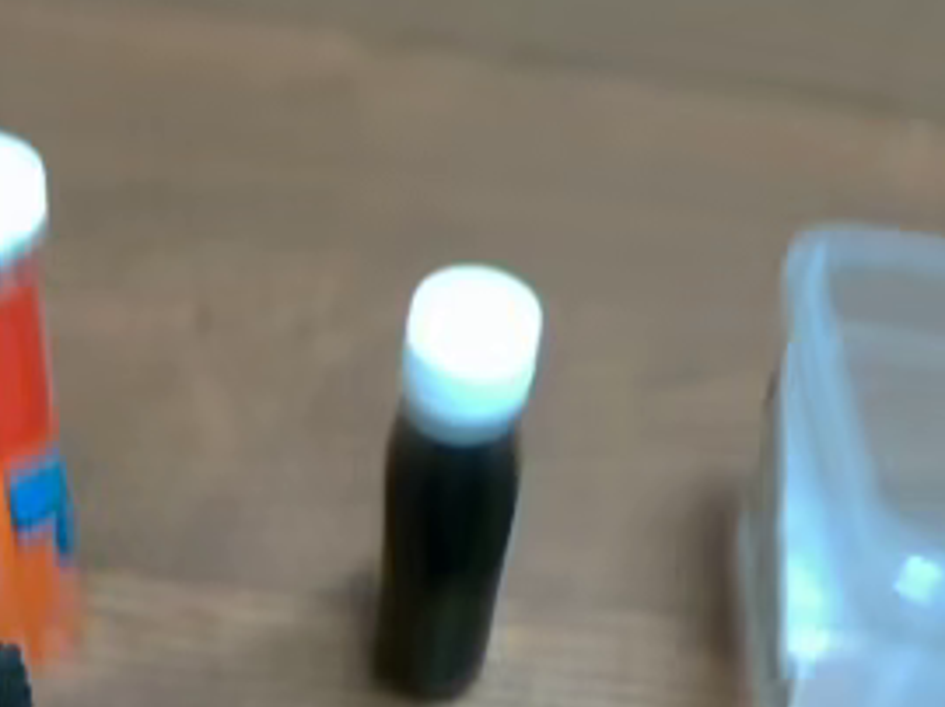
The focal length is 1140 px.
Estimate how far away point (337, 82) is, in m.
0.57
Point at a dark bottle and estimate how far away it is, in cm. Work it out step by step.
Location: (474, 313)
Edges: (387, 473), (516, 491)
Apparent span = √((516 − 387)² + (491 − 473)²) = 130 px
Physical span ≈ 2.9 cm
Distance from the camera = focal length × physical span ÷ apparent span = 1140 × 2.9 ÷ 130 = 25.4 cm
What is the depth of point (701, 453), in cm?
39.6
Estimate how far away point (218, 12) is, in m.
0.60
